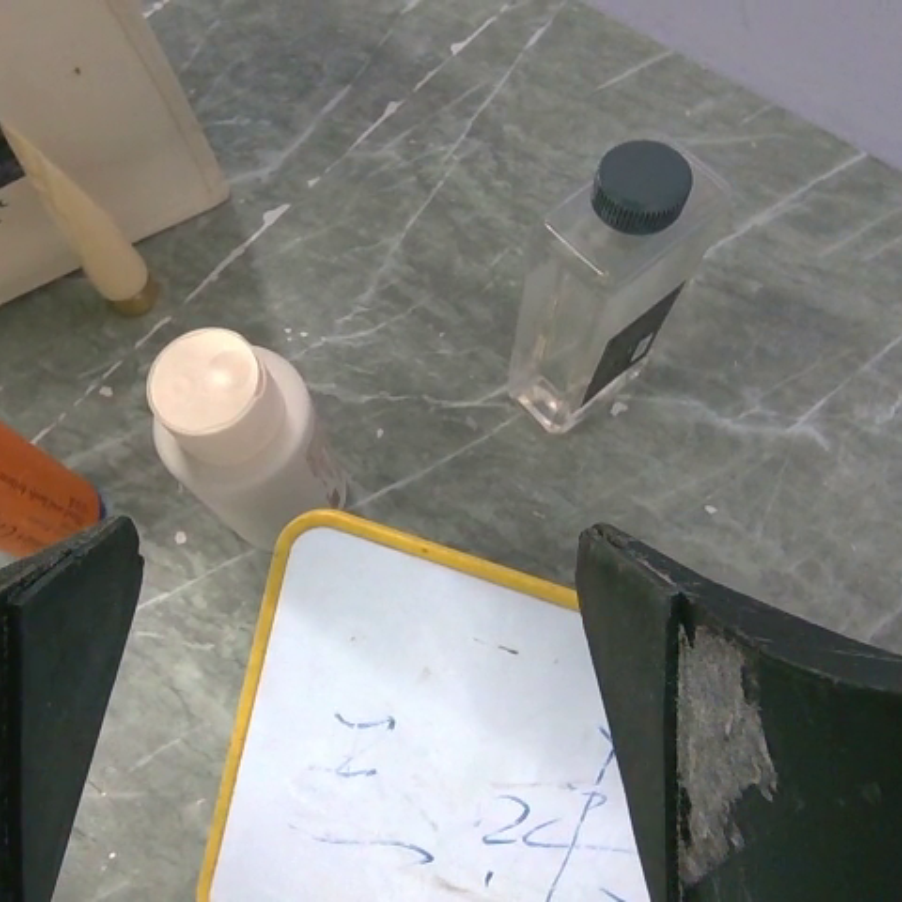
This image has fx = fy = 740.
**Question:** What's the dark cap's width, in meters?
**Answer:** 0.035

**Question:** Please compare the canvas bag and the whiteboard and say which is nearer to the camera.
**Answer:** whiteboard

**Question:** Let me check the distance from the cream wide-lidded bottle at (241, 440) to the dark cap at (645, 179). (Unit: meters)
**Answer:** 0.183

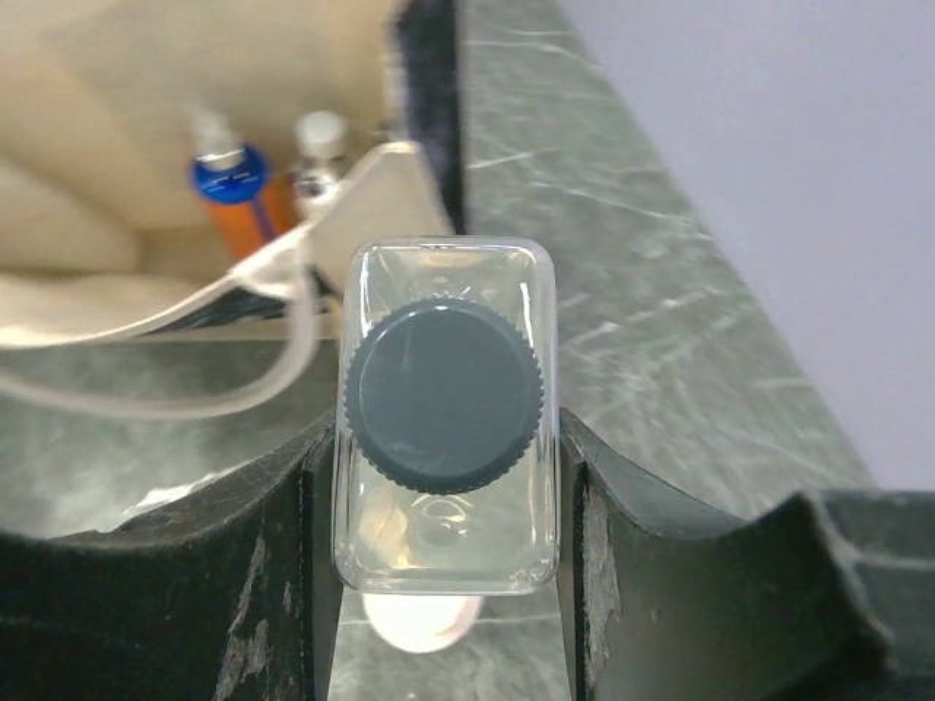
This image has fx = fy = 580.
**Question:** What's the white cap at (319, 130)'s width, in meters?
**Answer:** 0.036

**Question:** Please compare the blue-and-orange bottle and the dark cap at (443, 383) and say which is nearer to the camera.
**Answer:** dark cap

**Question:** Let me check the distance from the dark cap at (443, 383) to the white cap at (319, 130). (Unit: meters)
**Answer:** 0.364

